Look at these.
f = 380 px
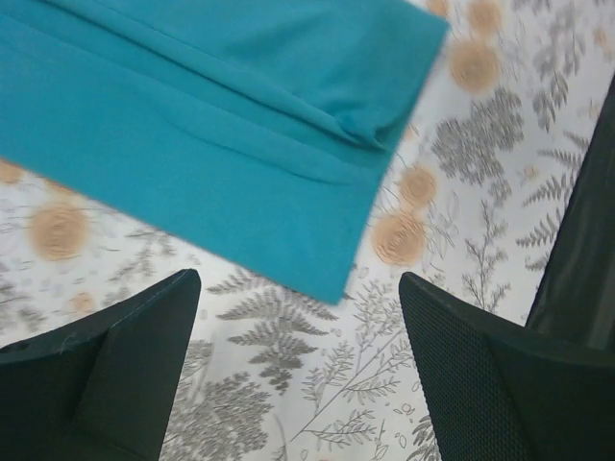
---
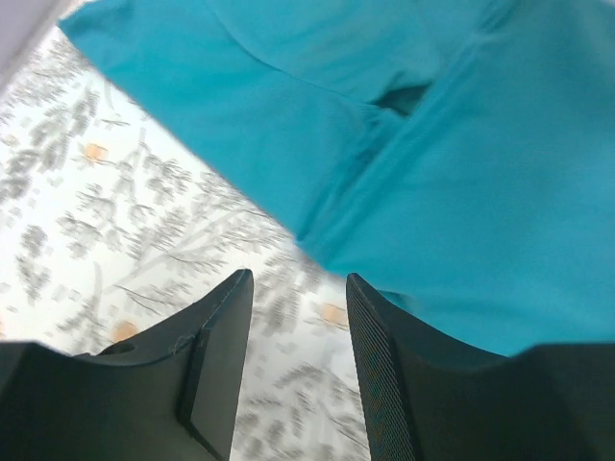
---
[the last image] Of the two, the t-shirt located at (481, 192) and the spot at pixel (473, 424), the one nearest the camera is the spot at pixel (473, 424).
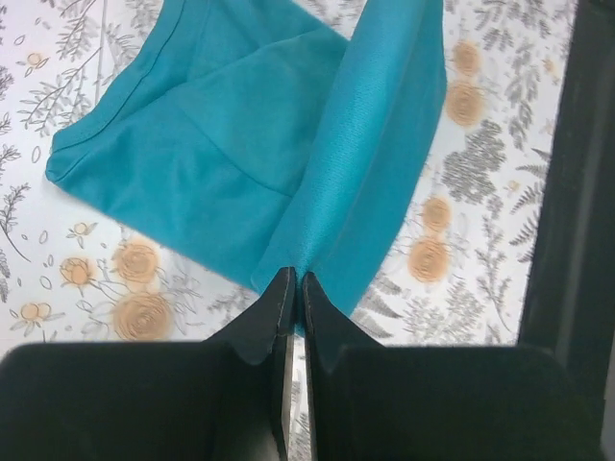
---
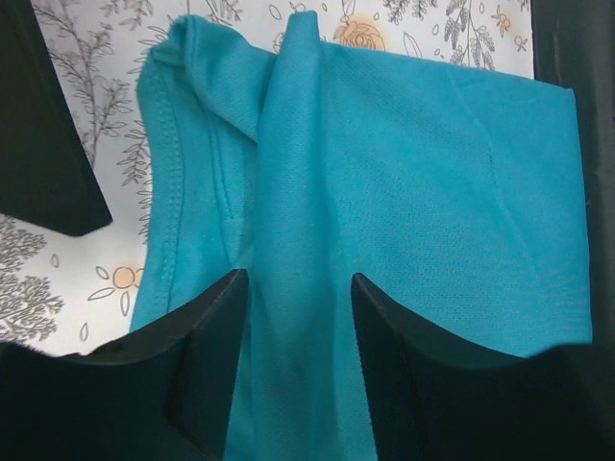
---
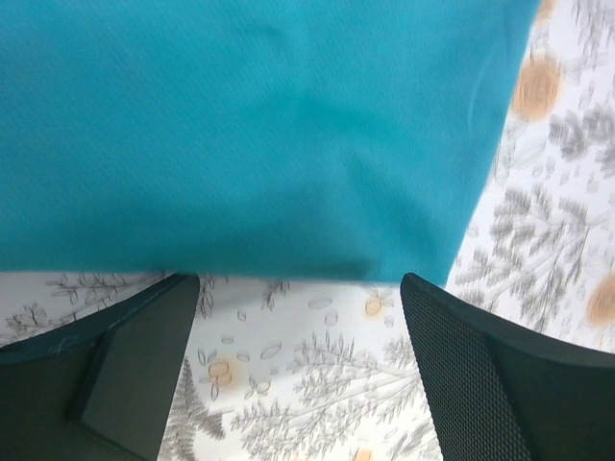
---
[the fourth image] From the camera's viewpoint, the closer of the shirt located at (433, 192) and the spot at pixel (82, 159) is the spot at pixel (82, 159).
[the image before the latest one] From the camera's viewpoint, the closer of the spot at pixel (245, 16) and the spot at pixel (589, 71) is the spot at pixel (245, 16).
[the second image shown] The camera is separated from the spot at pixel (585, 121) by 21.1cm.
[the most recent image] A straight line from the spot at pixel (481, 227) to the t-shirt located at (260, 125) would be 12.5cm long.
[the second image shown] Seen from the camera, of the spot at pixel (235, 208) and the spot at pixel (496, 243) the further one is the spot at pixel (235, 208).
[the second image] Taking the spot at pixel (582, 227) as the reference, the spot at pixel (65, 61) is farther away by 7.8cm.
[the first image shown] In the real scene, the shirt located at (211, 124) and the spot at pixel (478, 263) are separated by 21.8cm, point to point.
